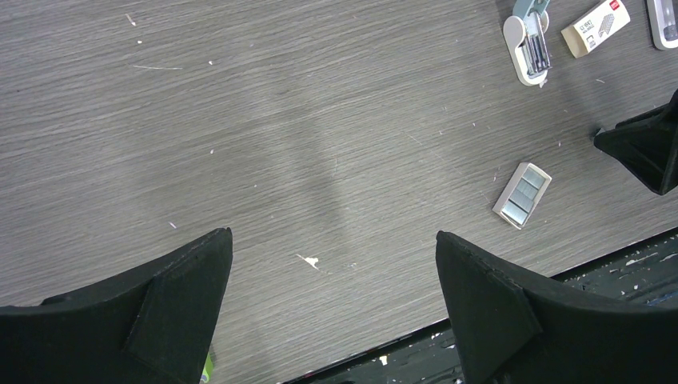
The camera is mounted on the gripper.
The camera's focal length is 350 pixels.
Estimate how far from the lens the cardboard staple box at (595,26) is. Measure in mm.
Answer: 317
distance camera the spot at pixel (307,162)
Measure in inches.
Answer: 11.9
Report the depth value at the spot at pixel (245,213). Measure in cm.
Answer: 29.6
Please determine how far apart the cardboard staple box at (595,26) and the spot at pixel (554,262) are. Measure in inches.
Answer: 9.0
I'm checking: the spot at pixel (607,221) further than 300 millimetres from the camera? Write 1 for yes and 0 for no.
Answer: 1
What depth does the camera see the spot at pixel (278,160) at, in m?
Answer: 0.297
